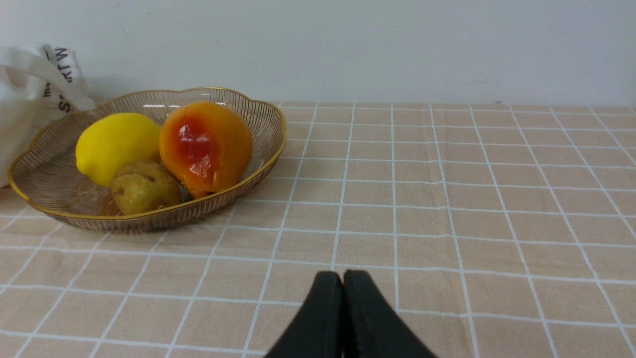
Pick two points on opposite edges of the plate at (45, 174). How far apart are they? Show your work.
True size ≈ 24.1 cm
Edge pixels: (11, 166), (282, 153)
Apparent size = √((282 - 11)² + (166 - 153)²) = 271 px
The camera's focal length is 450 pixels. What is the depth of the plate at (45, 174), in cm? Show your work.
Distance = focal length · true size / apparent size = 450 · 24.1 / 271 = 40.0 cm
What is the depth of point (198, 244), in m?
0.373
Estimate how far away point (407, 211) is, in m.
0.400
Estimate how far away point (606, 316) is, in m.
0.299
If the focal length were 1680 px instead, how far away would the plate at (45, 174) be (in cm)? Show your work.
Distance = focal length · true size / apparent size = 1680 · 24.1 / 271 = 149.4 cm
